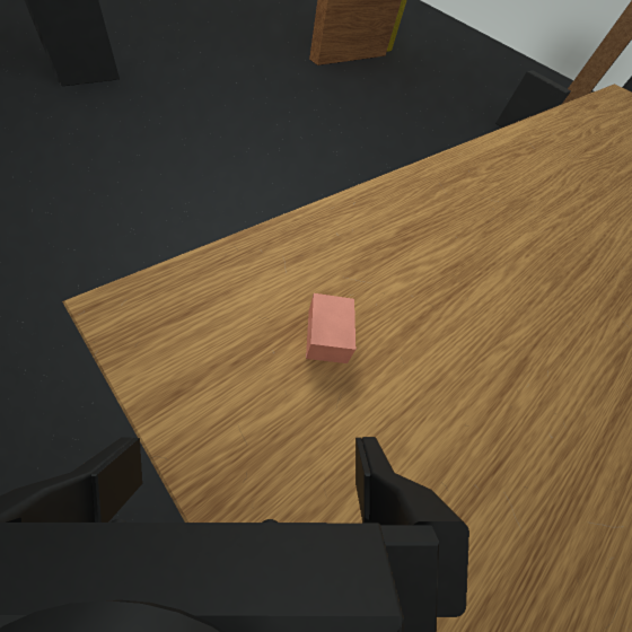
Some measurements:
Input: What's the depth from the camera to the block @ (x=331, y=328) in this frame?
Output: Approximately 287 millimeters.
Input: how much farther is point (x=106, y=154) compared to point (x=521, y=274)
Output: 1072 millimeters, approximately.
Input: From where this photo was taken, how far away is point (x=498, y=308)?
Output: 376 millimeters from the camera.
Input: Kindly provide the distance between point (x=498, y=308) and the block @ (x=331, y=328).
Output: They're about 213 millimeters apart.
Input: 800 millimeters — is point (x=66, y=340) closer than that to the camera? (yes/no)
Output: No
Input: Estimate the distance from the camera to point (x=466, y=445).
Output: It's 280 millimeters away.
